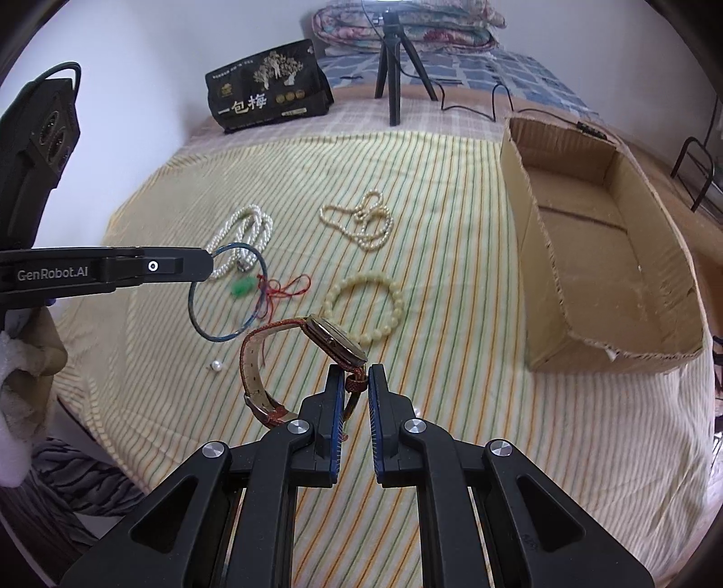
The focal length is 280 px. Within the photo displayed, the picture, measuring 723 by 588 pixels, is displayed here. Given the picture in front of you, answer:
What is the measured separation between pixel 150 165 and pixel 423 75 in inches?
22.05

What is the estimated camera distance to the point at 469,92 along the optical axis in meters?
0.400

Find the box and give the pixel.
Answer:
(601,253)

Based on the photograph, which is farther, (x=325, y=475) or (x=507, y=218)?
(x=507, y=218)

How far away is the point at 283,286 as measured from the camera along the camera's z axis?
0.226 m

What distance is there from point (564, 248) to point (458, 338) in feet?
0.450

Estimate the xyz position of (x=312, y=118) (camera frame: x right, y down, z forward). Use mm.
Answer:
(-76, -315, 404)

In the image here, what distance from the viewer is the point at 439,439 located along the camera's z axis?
7.0 centimetres

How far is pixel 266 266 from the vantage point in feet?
0.793

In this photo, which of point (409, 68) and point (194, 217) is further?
point (409, 68)

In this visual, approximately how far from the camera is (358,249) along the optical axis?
23.2 cm

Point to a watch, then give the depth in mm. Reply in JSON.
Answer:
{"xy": [316, 358], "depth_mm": 192}

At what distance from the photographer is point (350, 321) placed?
202 mm

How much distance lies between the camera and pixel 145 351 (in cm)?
22.1

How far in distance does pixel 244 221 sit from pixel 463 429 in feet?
0.913

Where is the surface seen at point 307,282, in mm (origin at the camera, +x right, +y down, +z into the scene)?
(-40, -15, 224)

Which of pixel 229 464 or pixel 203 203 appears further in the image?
pixel 203 203

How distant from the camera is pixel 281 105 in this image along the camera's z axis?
392 millimetres

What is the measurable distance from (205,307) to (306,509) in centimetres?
19.1
